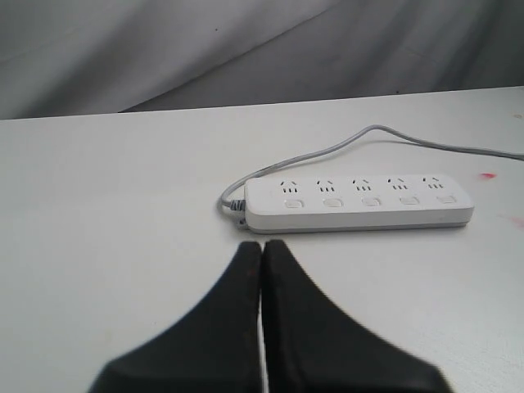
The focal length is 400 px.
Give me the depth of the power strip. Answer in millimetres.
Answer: 433mm
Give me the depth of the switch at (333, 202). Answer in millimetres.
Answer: 424mm
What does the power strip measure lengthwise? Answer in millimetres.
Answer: 245mm
